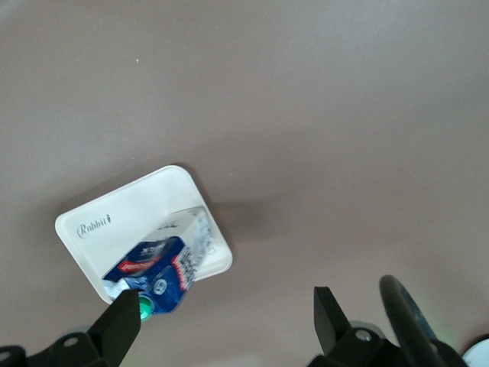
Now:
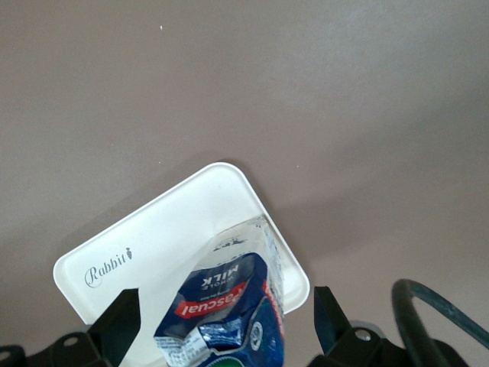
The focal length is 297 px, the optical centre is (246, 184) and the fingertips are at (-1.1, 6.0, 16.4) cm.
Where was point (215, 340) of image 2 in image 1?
[133, 286]
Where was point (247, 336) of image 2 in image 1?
[151, 286]
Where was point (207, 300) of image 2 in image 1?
[139, 262]
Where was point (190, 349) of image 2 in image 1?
[118, 288]
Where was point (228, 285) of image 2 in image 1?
[154, 255]
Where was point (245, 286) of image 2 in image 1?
[160, 258]
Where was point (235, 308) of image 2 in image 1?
[147, 270]
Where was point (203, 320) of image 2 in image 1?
[128, 274]
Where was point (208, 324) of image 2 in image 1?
[128, 277]
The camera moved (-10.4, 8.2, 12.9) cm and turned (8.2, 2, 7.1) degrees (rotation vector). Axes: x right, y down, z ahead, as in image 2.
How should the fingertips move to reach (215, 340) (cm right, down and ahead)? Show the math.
In image 1: (133, 286)
Lens distortion: small
Corrected for the turn = (133, 286) rotated by (-8.2, -2, -7.1) degrees = (130, 353)
Shift in x = 130 - 215 = -85 px
Pixels from centre = 130 - 246 = -116 px
Depth = (focal length · move right - pixels from centre · move ahead) / shift = (297 · (-10.4) - (-116) · 12.9) / (-85) = (-3088.8 - (-1496.4)) / (-85) = -1592.4 / (-85) = 18.7 cm
Right of the camera = (x - centre x) · depth / focal length = (215 - 246) · 18.7 / 297 = -2.0 cm
Down from the camera = (y - centre y) · depth / focal length = (340 - 184) · 18.7 / 297 = 9.8 cm
From the fingertips = (right, down, depth) - fingertips = (-2.0, 9.8, 18.7) - (-1.1, 6.0, 16.4) = (-0.9, 3.8, 2.3) cm
Between the fingers? no
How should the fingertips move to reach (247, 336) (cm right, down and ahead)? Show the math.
In image 1: (151, 286)
Lens distortion: small
Corrected for the turn = (151, 286) rotated by (-8.2, -2, -7.1) degrees = (150, 351)
Shift in x = 150 - 247 = -97 px
Pixels from centre = 150 - 246 = -96 px
Depth = (focal length · move right - pixels from centre · move ahead) / shift = (297 · (-10.4) - (-96) · 12.9) / (-97) = (-3088.8 - (-1238.4)) / (-97) = -1850.4 / (-97) = 19.1 cm
Right of the camera = (x - centre x) · depth / focal length = (247 - 246) · 19.1 / 297 = 0.1 cm
Down from the camera = (y - centre y) · depth / focal length = (336 - 184) · 19.1 / 297 = 9.8 cm
From the fingertips = (right, down, depth) - fingertips = (0.1, 9.8, 19.1) - (-1.1, 6.0, 16.4) = (1.2, 3.8, 2.7) cm
Between the fingers? no
